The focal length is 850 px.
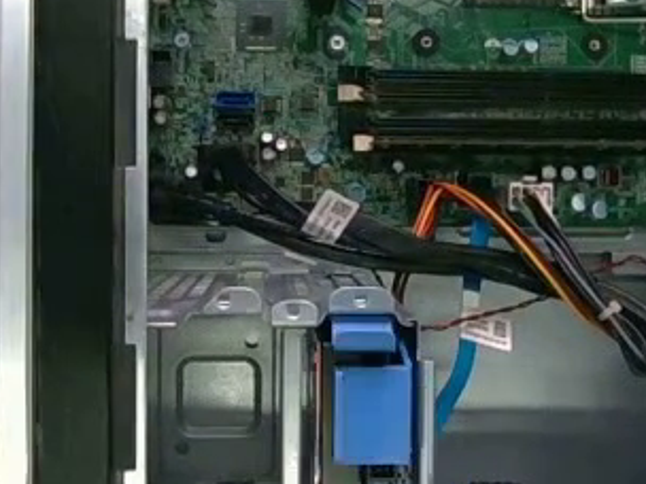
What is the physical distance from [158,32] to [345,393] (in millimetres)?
197

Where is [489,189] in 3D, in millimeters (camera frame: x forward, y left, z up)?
(352, -69, 22)

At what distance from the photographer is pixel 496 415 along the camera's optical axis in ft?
1.293

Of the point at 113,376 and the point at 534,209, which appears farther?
the point at 534,209

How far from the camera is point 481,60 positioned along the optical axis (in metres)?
0.365

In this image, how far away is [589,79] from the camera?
0.363 meters

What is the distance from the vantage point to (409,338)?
24.0 centimetres

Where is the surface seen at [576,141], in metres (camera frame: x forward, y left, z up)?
(0.361, -0.109, 0.044)

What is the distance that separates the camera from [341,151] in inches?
14.27

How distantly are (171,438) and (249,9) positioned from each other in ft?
0.628

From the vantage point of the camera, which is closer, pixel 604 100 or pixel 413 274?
pixel 413 274

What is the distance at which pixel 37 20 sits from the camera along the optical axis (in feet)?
0.656

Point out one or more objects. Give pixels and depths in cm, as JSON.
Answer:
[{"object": "disk", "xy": [368, 387], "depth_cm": 22.8}]

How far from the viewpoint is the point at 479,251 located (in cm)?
31.9

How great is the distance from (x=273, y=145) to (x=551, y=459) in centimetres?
19.5

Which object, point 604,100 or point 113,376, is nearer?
point 113,376

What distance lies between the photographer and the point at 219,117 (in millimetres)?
352

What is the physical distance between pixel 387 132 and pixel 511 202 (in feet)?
0.191
